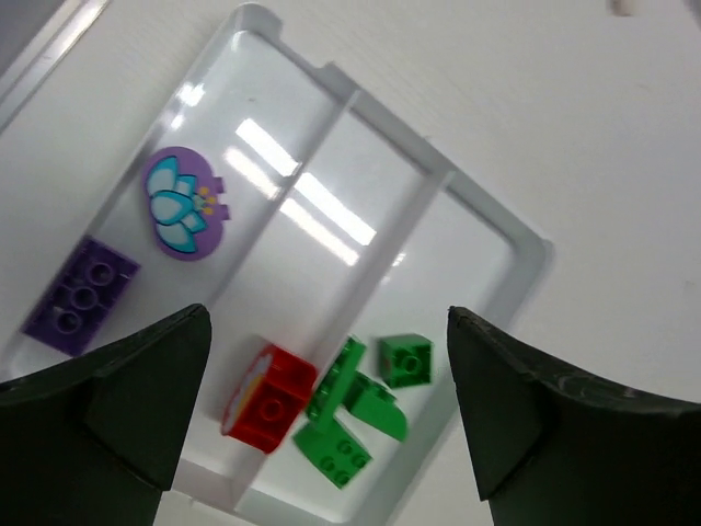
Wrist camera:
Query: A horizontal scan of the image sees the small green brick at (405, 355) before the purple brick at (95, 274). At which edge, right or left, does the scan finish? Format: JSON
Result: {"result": "left"}
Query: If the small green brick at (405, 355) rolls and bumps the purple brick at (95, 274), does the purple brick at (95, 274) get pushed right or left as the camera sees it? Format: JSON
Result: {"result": "left"}
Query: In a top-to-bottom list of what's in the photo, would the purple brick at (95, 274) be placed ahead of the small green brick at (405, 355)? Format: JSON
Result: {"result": "yes"}
